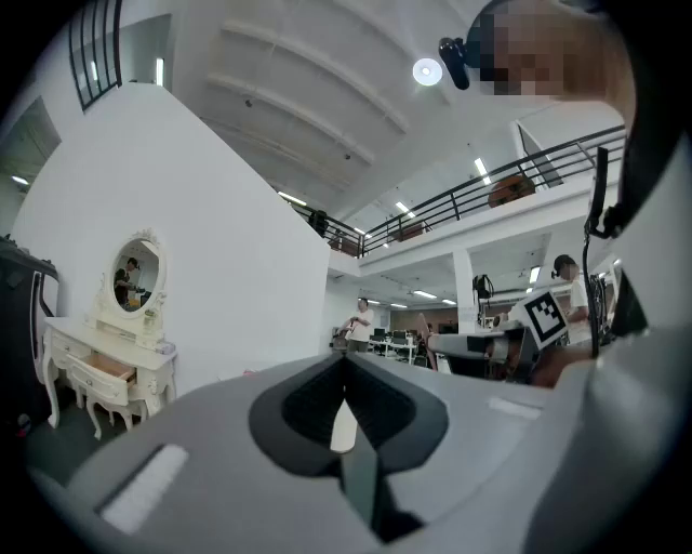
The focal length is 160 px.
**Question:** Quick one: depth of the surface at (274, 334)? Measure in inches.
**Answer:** 52.5 in

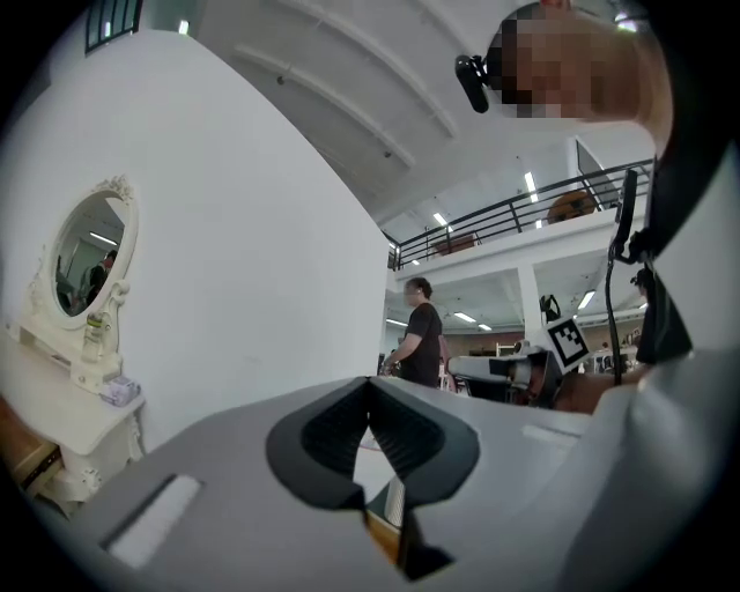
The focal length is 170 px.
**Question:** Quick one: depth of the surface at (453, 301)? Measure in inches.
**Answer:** 166.8 in

